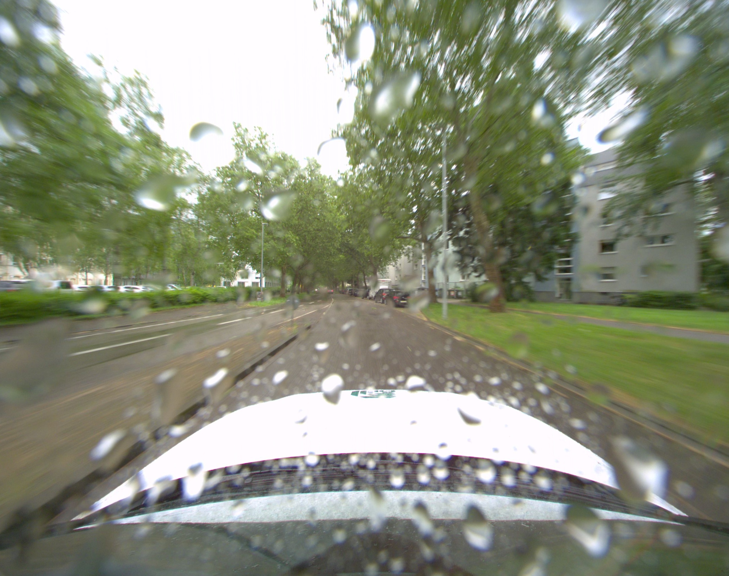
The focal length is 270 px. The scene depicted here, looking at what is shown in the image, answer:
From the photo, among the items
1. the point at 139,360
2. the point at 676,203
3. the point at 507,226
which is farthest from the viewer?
the point at 676,203

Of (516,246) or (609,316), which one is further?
(516,246)

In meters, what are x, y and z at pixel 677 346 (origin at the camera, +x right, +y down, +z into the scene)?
(6.50, 1.26, 5.76)

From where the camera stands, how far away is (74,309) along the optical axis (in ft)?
43.2

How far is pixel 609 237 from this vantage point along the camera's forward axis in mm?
27334

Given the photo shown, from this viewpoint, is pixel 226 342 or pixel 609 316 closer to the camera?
pixel 226 342

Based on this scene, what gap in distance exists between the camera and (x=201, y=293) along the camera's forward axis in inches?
967

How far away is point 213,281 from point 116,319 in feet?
204

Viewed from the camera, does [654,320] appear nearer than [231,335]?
No

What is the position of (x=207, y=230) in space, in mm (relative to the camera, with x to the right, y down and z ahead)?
(-16615, -5696, 28058)

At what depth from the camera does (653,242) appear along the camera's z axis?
27.1 meters

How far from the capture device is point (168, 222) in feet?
59.5

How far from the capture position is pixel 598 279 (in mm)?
27851

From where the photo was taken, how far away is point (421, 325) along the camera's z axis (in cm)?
1105

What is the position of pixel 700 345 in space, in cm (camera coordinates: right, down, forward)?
(753, 132, 621)

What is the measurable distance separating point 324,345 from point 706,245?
41.1 meters

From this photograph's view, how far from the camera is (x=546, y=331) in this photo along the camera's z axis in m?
7.80

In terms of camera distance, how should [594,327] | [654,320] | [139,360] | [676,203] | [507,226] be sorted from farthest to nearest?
[676,203] > [507,226] > [654,320] > [594,327] > [139,360]

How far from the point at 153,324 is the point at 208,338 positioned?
6544mm

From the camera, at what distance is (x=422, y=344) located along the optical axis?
23.1ft

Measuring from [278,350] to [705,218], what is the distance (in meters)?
42.7

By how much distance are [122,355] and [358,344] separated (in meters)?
5.37

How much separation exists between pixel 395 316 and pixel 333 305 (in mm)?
10635
